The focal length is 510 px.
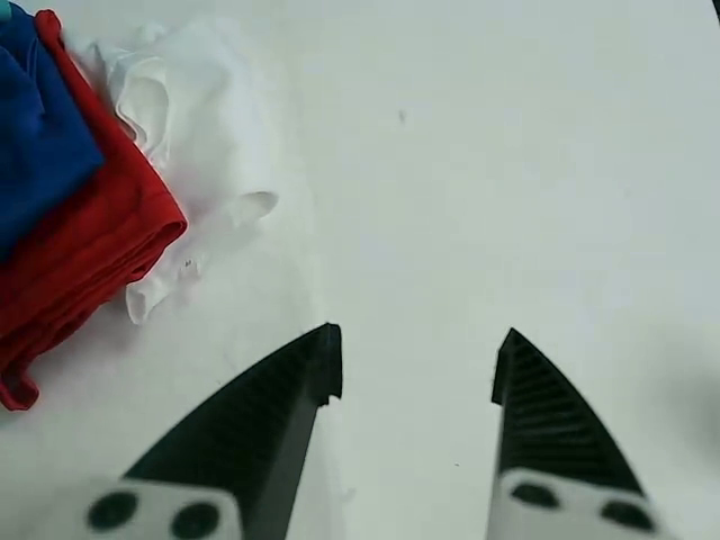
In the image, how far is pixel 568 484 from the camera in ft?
0.260

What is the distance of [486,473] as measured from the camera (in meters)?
0.304

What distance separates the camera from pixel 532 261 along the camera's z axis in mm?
336

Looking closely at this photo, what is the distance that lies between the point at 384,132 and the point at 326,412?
7.09 inches

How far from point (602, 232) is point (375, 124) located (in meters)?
0.172

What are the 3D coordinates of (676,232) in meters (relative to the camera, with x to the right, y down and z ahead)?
(0.216, -0.027, 0.360)

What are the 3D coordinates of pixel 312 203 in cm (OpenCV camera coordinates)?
(-3.7, -4.2, 31.4)

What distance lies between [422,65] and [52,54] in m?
0.217

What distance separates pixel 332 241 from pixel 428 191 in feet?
0.235

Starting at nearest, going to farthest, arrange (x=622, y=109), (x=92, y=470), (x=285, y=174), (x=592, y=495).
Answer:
(x=592, y=495) → (x=92, y=470) → (x=285, y=174) → (x=622, y=109)

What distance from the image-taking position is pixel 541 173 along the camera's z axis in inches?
13.72

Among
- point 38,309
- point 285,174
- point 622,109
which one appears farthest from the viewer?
point 622,109

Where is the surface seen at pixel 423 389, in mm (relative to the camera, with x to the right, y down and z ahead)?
(31, 72, 306)

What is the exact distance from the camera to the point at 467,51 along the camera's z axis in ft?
1.163

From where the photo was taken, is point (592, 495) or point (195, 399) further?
point (195, 399)

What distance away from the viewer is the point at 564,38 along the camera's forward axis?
37.1 cm

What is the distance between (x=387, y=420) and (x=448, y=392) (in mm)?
41

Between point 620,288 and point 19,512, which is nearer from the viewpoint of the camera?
point 19,512

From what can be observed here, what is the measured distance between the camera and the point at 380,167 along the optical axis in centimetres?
32.7

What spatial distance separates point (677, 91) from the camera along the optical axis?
38.2 cm

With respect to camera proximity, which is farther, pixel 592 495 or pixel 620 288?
pixel 620 288

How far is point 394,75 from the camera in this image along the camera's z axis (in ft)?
1.118

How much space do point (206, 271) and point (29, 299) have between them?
90 millimetres
